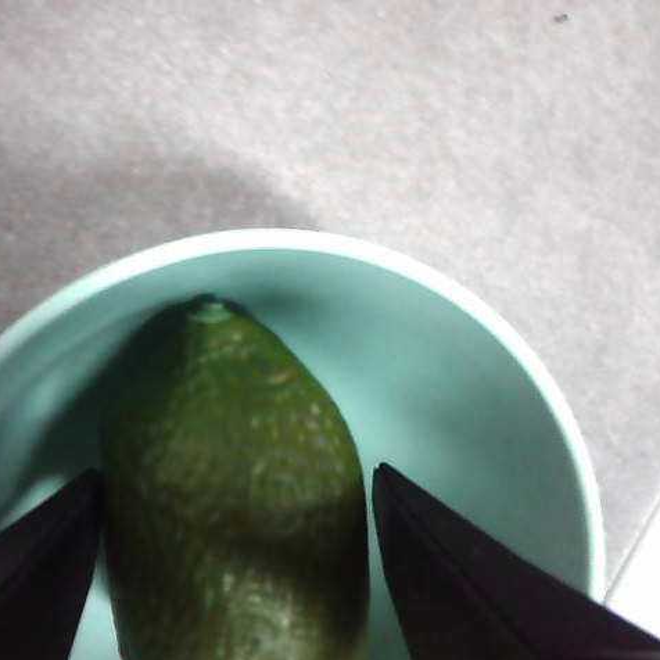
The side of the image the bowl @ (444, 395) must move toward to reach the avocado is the left.
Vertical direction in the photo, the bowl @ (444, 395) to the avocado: down.
